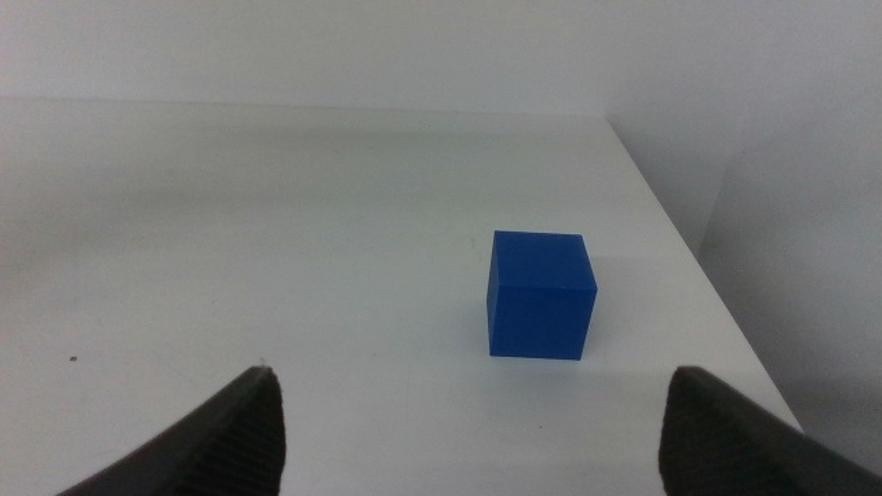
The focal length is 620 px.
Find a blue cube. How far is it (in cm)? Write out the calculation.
Position in the image: (542, 292)
Edges: (538, 357), (545, 233)
Size in the image = sqrt((545 - 538)^2 + (357 - 233)^2) = 124 px
True size ≈ 6.7 cm
Distance from the camera = focal length * true size / size in the image = 620 * 6.7 / 124 = 33.5 cm
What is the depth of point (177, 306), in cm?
35.4
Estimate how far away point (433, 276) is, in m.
0.391
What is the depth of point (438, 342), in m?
0.340
